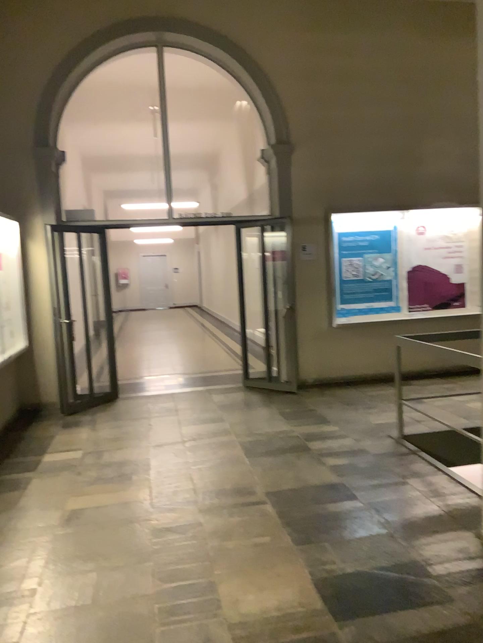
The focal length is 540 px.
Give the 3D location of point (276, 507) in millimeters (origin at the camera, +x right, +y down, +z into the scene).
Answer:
(234, 1244, 3453)

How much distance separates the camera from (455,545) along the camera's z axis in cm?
290

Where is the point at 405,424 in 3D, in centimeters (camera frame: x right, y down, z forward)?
(149, 100, 487)

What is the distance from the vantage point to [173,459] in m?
4.39

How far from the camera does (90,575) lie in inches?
110

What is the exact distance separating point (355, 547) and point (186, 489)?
1.33m

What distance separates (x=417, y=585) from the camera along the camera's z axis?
8.39 ft

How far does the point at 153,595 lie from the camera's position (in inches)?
102

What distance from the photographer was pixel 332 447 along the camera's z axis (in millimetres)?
4512

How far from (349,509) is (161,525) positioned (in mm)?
1179

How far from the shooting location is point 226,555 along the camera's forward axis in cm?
291

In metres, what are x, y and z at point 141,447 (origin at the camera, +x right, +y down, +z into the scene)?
(-0.88, 1.17, 4.74)

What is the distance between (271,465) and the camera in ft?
13.8

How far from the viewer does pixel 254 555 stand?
2.90 meters
